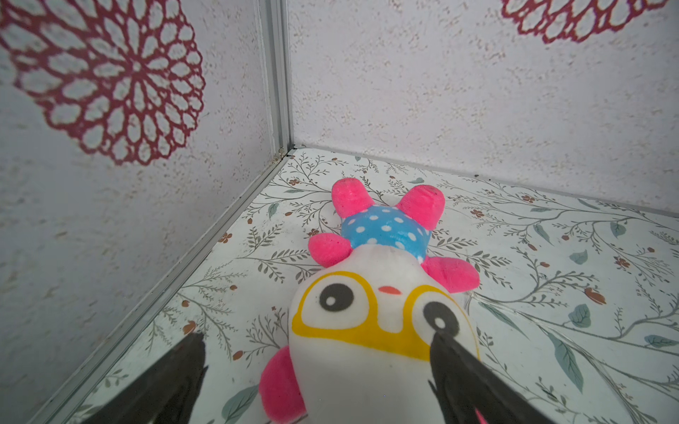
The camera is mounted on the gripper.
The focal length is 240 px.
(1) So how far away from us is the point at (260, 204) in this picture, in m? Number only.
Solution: 0.330
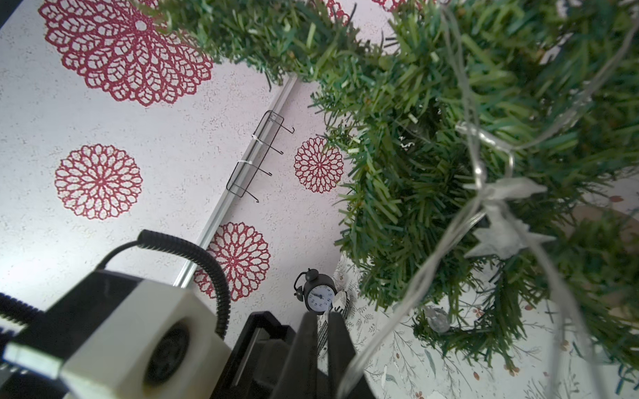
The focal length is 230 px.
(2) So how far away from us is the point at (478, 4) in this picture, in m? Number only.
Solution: 0.090
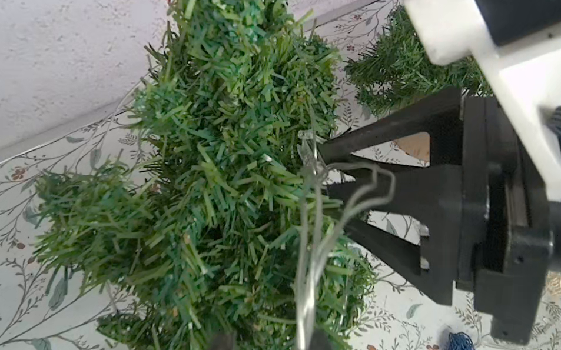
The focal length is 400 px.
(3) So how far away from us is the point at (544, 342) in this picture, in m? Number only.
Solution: 0.434
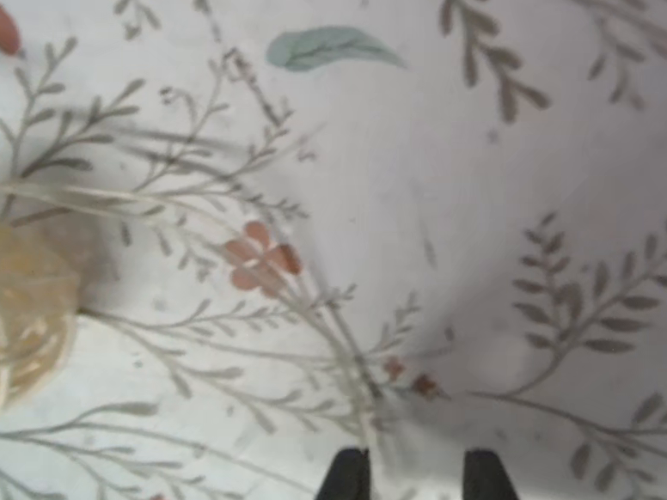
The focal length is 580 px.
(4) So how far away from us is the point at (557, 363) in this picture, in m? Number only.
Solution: 0.105
